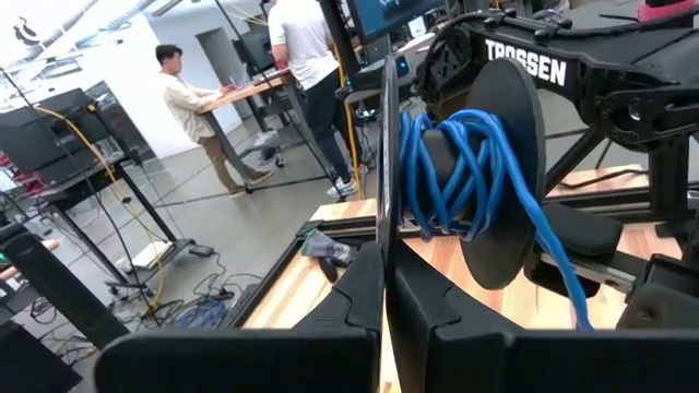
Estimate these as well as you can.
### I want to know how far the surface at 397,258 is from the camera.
91 mm

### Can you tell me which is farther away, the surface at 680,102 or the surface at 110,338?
the surface at 110,338

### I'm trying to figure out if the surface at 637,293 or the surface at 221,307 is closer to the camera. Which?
the surface at 637,293

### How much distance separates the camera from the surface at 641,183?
619 mm

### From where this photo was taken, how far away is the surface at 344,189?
2790 mm

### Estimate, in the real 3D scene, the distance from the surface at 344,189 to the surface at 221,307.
1233 mm

